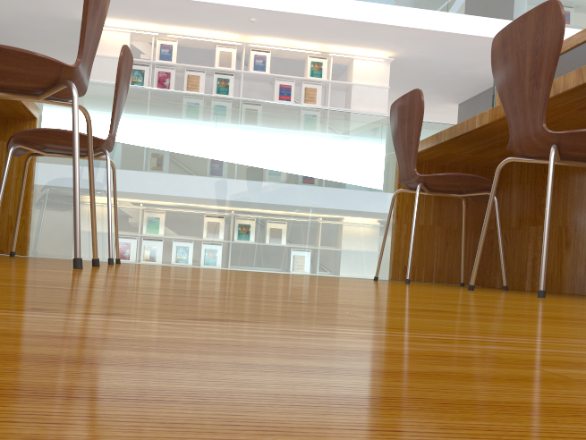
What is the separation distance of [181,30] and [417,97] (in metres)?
7.23

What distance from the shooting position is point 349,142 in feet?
12.1

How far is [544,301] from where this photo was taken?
1.36 meters

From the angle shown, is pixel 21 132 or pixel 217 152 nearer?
pixel 21 132

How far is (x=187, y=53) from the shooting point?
11804 mm

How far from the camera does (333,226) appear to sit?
3.65 meters

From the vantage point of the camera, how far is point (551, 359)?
1.04 ft

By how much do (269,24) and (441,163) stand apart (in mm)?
5811

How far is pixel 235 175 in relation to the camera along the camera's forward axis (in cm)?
355

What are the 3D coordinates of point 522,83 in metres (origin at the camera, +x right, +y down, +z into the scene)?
(0.57, -0.34, 1.96)

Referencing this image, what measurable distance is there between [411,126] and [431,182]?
213 mm

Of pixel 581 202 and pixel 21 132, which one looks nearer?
pixel 21 132

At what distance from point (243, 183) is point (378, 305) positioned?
9.34ft

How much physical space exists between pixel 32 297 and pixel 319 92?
31.2 feet

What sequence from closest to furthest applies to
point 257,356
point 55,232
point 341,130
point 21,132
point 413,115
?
point 257,356 → point 21,132 → point 413,115 → point 55,232 → point 341,130

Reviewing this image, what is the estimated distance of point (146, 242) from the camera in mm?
3440

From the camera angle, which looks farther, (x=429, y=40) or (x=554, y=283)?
(x=429, y=40)

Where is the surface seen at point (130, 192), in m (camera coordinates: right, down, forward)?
(-0.70, -0.12, 3.43)

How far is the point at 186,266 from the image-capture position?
3479mm

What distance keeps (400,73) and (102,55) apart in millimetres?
3965

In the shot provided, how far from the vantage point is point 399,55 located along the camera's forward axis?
9924mm

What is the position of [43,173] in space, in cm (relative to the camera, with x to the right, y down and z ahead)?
(-105, -19, 335)

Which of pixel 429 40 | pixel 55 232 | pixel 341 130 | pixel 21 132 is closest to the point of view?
pixel 21 132
